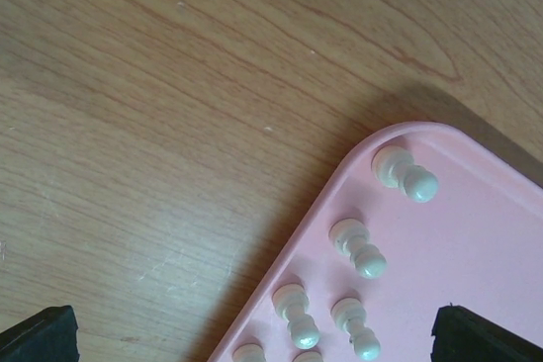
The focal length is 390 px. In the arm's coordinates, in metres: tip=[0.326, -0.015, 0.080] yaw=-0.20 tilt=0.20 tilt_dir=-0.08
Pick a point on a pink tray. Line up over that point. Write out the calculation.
Pink tray: pixel (486, 248)
Spot straight below the gripper: (222, 210)
Error right in the image ~ 0.127 m
Error up in the image ~ -0.031 m
Image right, in the arm's axes = (cos(yaw), sin(yaw)) = (cos(-0.20), sin(-0.20)) = (0.980, -0.199)
Image up, in the arm's axes = (-sin(yaw), cos(yaw)) = (0.199, 0.980)
Move = error right * image right + error up * image up = 0.127 * (0.980, -0.199) + (-0.031) * (0.199, 0.980) = (0.118, -0.056) m
Goal = tip + move = (0.326, -0.015) + (0.118, -0.056) = (0.444, -0.071) m
Distance to move = sqrt(0.118**2 + (-0.056)**2) = 0.131 m
Already lined up (within 0.02 m)? 0.131 >= 0.02, so no
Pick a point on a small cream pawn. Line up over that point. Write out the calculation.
Small cream pawn: pixel (347, 313)
Spot straight below the gripper: (222, 210)
Error right in the image ~ 0.055 m
Error up in the image ~ -0.053 m
Image right, in the arm's axes = (cos(yaw), sin(yaw)) = (cos(-0.20), sin(-0.20)) = (0.980, -0.199)
Image up, in the arm's axes = (-sin(yaw), cos(yaw)) = (0.199, 0.980)
Move = error right * image right + error up * image up = 0.055 * (0.980, -0.199) + (-0.053) * (0.199, 0.980) = (0.043, -0.063) m
Goal = tip + move = (0.326, -0.015) + (0.043, -0.063) = (0.369, -0.078) m
Distance to move = sqrt(0.043**2 + (-0.063)**2) = 0.076 m
Already lined up (within 0.02 m)? 0.076 >= 0.02, so no
